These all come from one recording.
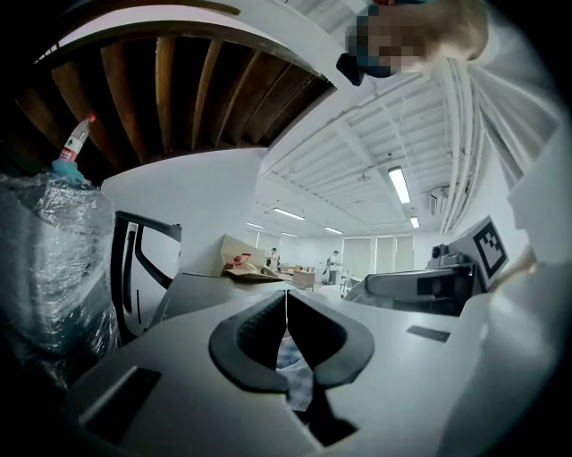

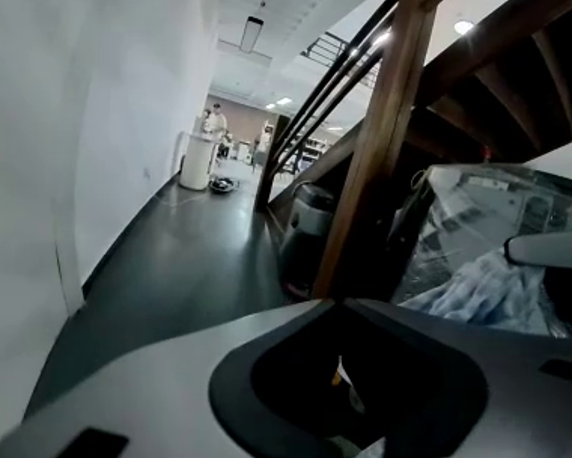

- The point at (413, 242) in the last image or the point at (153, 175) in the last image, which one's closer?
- the point at (413, 242) in the last image
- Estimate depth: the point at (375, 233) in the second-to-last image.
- 5.02 meters
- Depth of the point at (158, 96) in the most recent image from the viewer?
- 1.58 meters
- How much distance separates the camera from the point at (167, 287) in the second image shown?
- 1.32 meters
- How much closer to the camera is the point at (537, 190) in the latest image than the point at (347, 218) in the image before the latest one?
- 3.95 meters
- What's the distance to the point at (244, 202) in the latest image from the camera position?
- 3.24 meters
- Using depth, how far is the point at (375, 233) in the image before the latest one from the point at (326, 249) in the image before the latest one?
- 2.21 meters
